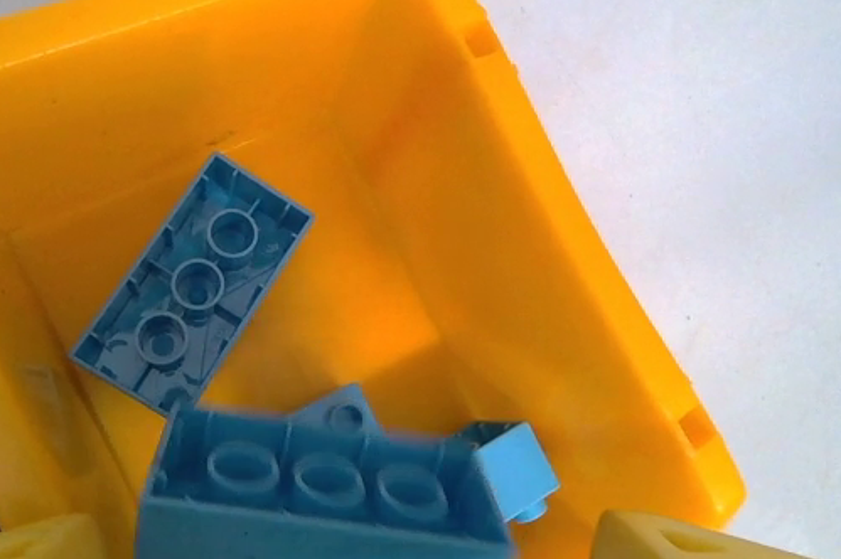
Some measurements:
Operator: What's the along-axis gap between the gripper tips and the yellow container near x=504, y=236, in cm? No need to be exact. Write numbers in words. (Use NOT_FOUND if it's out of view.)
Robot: Seven centimetres.
